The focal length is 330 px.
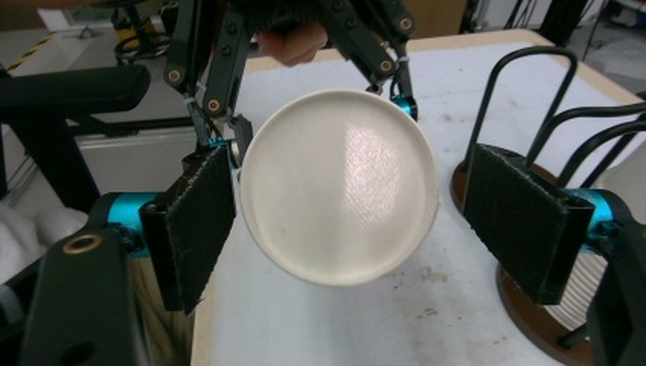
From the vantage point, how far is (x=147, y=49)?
179.9 cm

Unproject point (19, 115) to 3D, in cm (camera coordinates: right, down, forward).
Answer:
(-34.8, -7.7, 37.6)

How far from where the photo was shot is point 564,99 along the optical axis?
0.440m

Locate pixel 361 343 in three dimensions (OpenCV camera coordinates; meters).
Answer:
(0.027, 0.113, 0.232)

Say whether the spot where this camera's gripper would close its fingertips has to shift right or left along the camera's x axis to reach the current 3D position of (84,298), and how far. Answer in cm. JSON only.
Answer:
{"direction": "left", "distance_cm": 4.5}

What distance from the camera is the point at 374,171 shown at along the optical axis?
3.49 inches

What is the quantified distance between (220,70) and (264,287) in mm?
177

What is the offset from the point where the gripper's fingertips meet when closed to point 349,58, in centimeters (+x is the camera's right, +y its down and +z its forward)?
(0.4, -6.6, 4.8)

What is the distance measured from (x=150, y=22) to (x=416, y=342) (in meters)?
2.297

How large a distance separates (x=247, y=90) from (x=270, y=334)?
349mm

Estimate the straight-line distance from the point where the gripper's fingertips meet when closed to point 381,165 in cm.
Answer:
2.7

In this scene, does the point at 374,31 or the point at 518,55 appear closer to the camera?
the point at 374,31

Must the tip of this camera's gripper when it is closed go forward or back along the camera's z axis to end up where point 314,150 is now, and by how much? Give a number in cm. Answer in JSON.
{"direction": "back", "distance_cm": 2.3}

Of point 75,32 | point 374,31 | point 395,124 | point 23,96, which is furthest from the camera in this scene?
point 75,32

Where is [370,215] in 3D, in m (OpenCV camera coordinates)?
(0.013, 0.009, 0.087)

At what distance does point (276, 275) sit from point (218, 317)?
53 millimetres

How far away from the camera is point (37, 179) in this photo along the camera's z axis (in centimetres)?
129.0

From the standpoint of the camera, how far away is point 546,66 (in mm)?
507

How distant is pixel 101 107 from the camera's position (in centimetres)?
39.1

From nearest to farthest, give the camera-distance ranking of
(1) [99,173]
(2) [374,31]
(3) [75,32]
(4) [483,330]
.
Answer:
(2) [374,31]
(4) [483,330]
(1) [99,173]
(3) [75,32]

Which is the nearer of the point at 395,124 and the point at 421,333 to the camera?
the point at 395,124

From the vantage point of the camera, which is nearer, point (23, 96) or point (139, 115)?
point (23, 96)

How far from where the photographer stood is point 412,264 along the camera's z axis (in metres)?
0.274

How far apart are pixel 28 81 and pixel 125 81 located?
123 mm

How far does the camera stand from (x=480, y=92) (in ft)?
1.511

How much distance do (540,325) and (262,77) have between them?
1.484 ft

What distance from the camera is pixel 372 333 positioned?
236 millimetres
